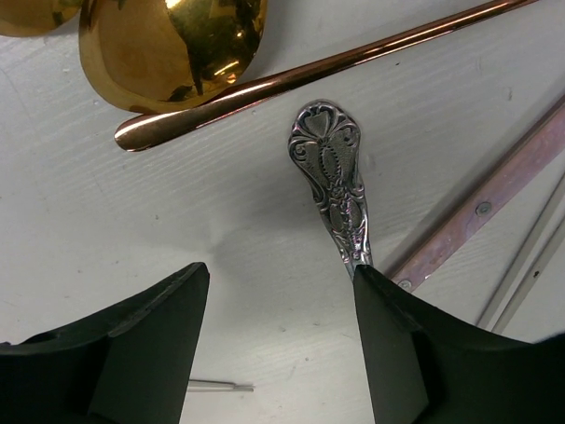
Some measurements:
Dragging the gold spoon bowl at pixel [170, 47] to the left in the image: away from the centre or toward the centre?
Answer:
Away from the centre
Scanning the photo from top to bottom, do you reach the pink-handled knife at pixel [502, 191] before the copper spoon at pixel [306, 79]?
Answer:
No
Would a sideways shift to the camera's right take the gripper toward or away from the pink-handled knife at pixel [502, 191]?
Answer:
Toward
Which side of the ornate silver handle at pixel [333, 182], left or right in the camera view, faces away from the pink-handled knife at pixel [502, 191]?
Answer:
Left
